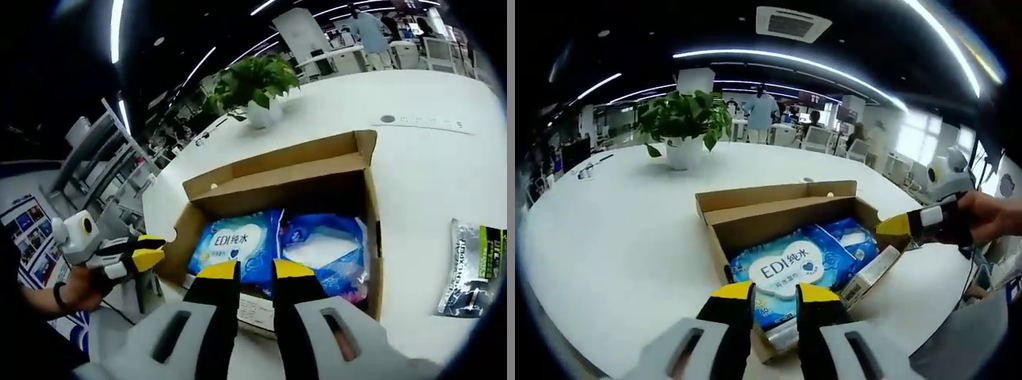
From where the picture was taken, the box @ x=753, y=225 is about 22 cm away.
From where the picture was taken, the pack @ x=792, y=267 is about 21 cm away.
From where the picture was taken, the spot at x=782, y=72 is about 379 cm away.
From where the picture was taken, the leafy plant @ x=684, y=119 is about 39 cm away.
